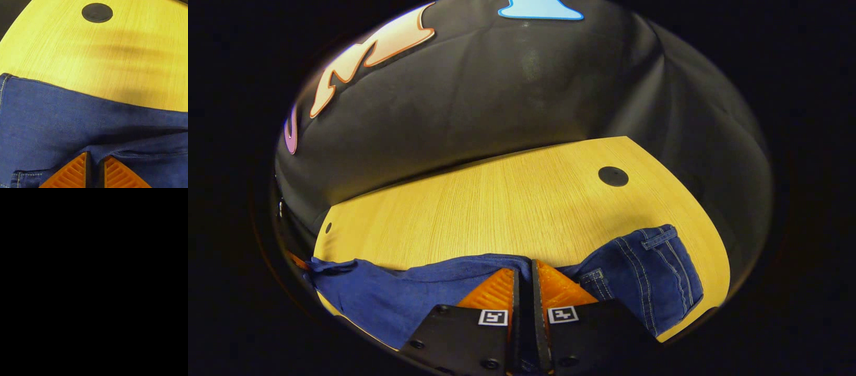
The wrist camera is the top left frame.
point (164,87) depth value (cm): 22.2
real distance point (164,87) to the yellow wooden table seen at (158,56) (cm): 6.0
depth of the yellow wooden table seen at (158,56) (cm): 23.4
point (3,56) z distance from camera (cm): 21.8
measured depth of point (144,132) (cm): 19.1
